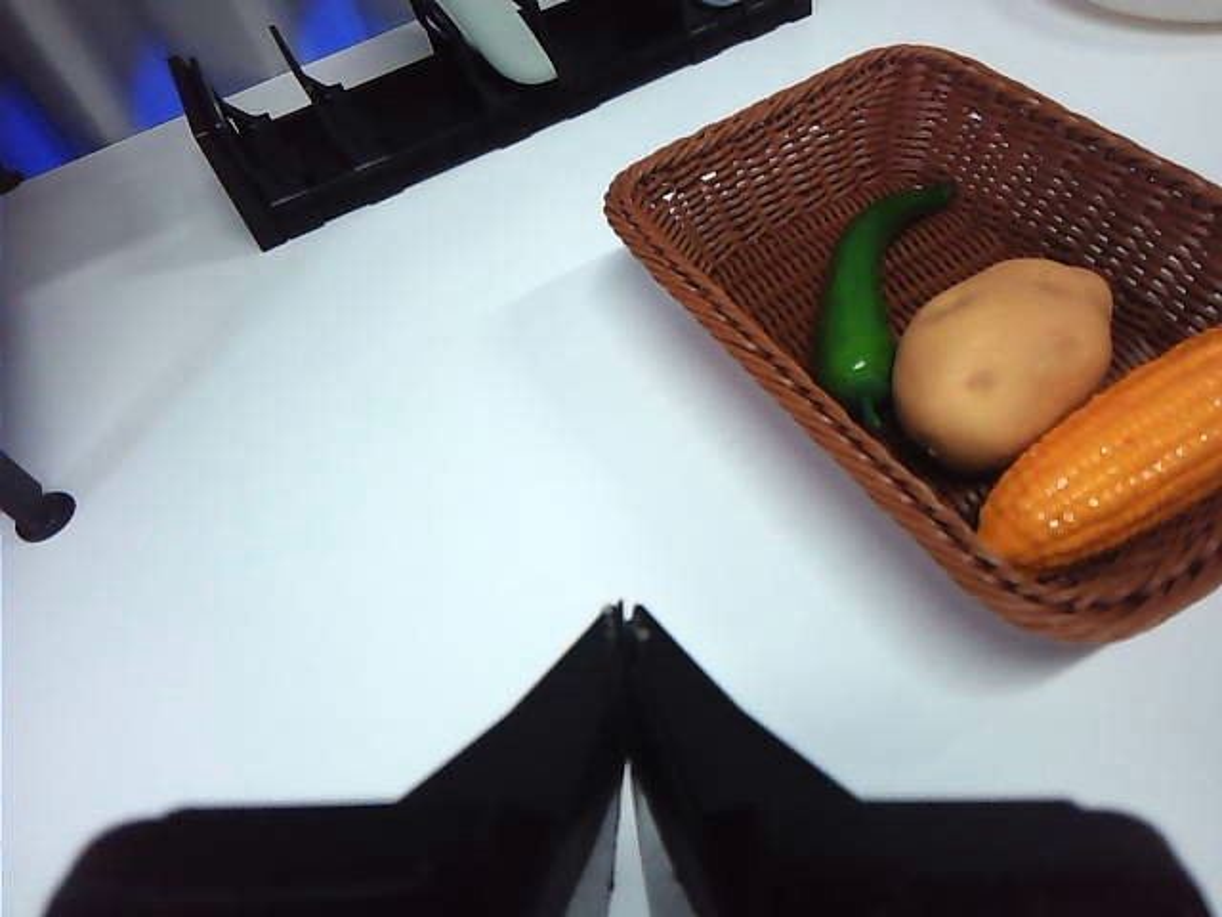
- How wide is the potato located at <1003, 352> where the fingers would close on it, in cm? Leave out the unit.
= 5.9
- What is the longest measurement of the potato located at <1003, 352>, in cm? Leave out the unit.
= 8.8
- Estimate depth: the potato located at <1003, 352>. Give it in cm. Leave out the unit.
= 29.4
